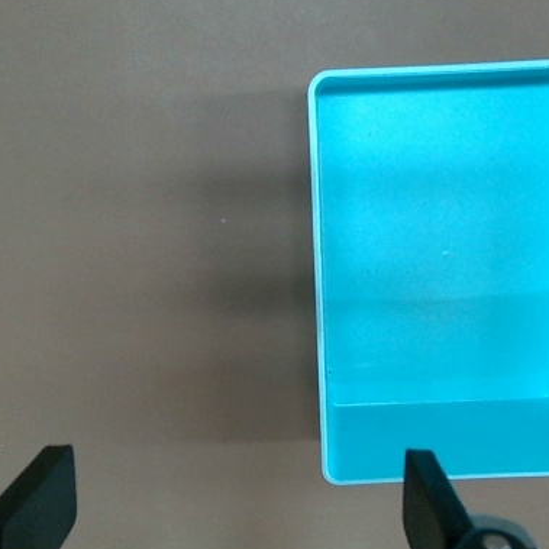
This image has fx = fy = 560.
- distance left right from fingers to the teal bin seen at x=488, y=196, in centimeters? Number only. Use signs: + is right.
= 19.2
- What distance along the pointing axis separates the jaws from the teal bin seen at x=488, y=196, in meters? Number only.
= 0.326
